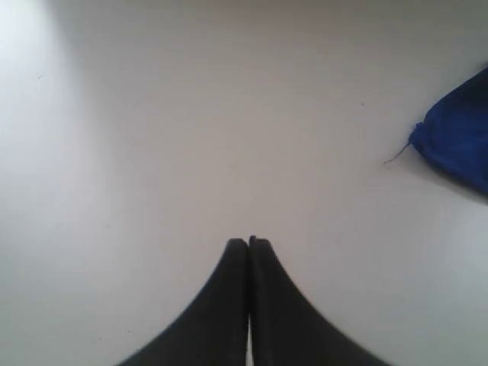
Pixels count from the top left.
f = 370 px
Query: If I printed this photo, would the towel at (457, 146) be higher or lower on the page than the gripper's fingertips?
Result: higher
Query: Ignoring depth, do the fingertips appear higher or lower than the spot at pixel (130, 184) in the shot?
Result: lower
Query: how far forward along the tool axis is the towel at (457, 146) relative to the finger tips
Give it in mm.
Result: 210 mm
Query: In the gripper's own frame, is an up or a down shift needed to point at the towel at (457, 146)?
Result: down
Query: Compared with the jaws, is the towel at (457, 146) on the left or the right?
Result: right
